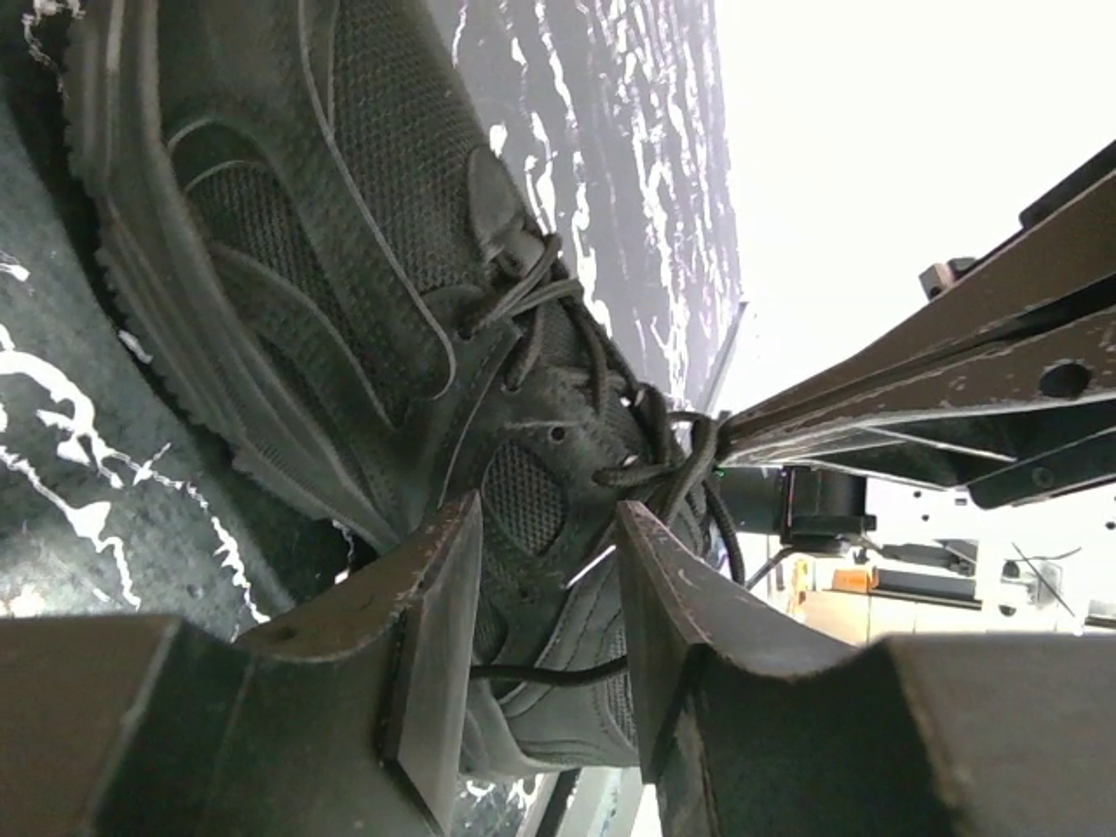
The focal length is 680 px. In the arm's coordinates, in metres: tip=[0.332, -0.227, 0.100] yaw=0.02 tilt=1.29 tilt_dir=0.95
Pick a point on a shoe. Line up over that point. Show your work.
Shoe: at (335, 274)
Spot straight below the gripper: (367, 500)
Offset right in the image ~ -0.032 m
Offset up in the image ~ 0.049 m
Image right, in the arm's axes = (cos(yaw), sin(yaw)) = (cos(0.02), sin(0.02)) = (1.000, 0.020)
Image up, in the arm's axes = (-sin(yaw), cos(yaw)) = (-0.020, 1.000)
Move = offset right * image right + offset up * image up = -0.032 * (1.000, 0.020) + 0.049 * (-0.020, 1.000) = (-0.033, 0.048) m
New position = tip + move = (0.332, -0.227) + (-0.033, 0.048) = (0.299, -0.179) m
Length of the move = sqrt((-0.033)**2 + 0.048**2) = 0.058 m
Lined up already (within 0.02 m)? 0.058 >= 0.02, so no
